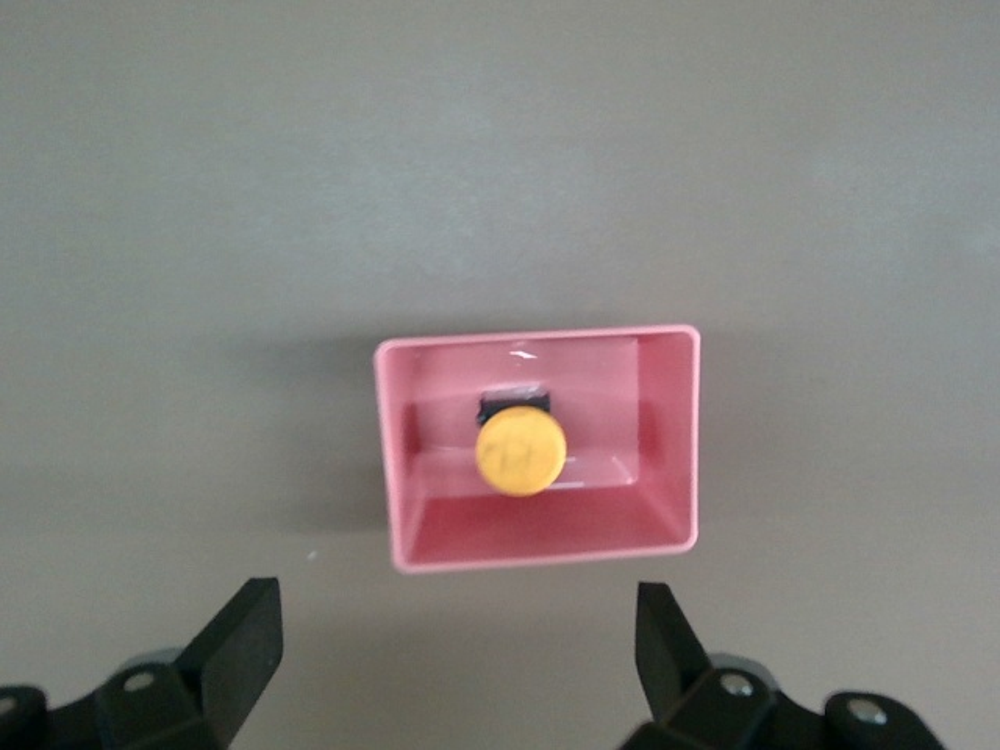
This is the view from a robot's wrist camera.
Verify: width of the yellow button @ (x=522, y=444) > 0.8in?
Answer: Yes
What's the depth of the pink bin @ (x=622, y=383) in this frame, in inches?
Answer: 13.6
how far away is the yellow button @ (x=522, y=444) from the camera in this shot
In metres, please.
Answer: 0.260
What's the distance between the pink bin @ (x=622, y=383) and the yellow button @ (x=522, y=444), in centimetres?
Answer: 10.7
